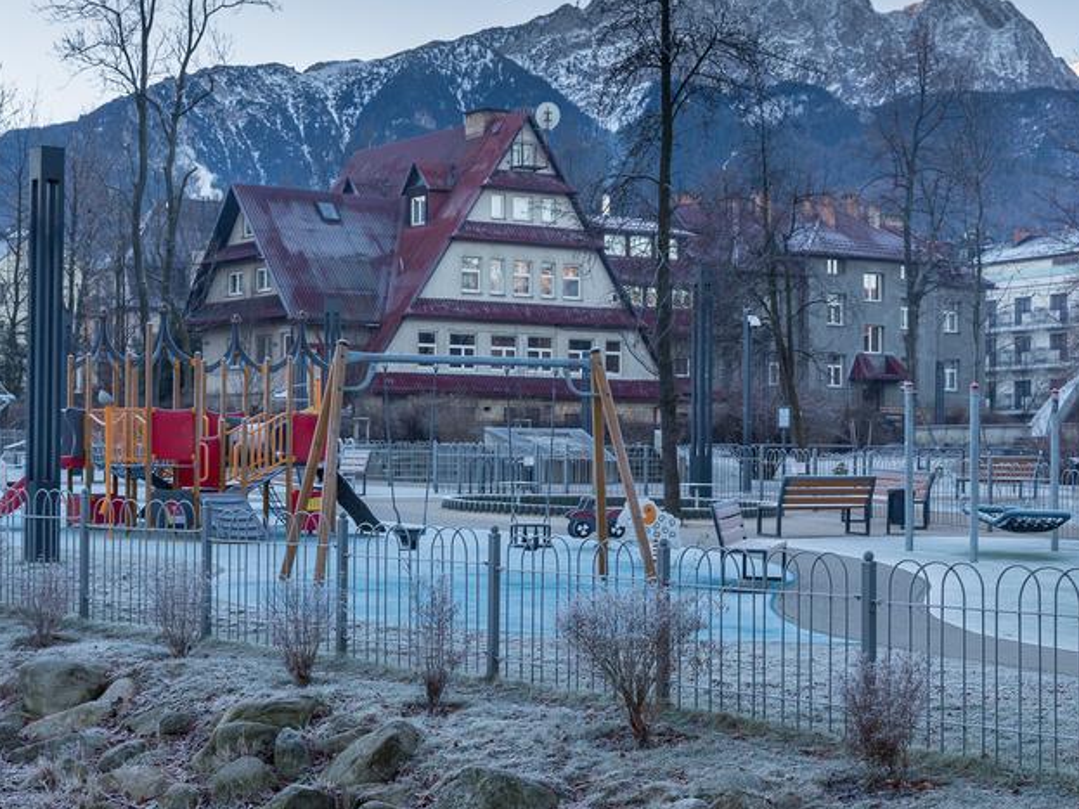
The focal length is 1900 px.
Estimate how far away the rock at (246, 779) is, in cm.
1116.4
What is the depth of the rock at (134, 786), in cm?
1161.7
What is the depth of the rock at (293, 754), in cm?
1139.1
